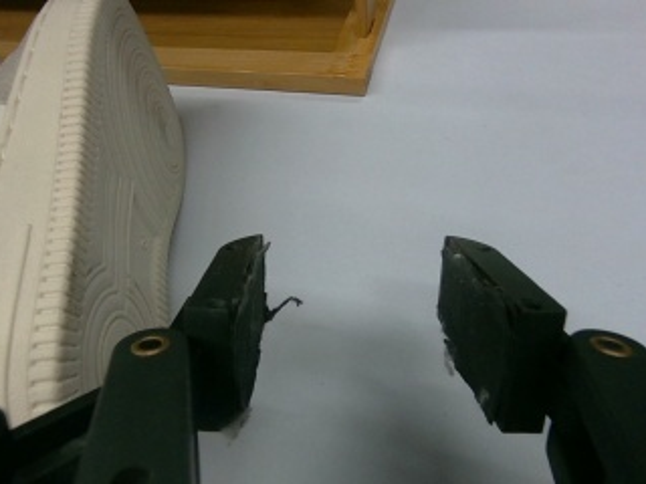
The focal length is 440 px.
> Distance from camera to the point at (225, 27): does it exceed 0.1 metres?
A. No B. Yes
B
> The point at (636, 130) is how far from the camera?
A. 0.341 metres B. 0.176 metres
B
> depth check: the point at (608, 289) beyond the point at (628, 39)?
A. Yes B. No
B
> Tell me which of the point at (416, 337) and the point at (511, 200) sits nearer to the lens.
A. the point at (511, 200) B. the point at (416, 337)
B
> Depth to the point at (390, 164), please.
A. 0.178 metres B. 0.102 metres
A
> The point at (511, 200) and the point at (608, 289): distance?
A. 0.043 metres B. 0.085 metres C. 0.167 metres
A
> How far is the point at (416, 337) located from the point at (225, 27)?
A. 0.211 metres B. 0.119 metres
A
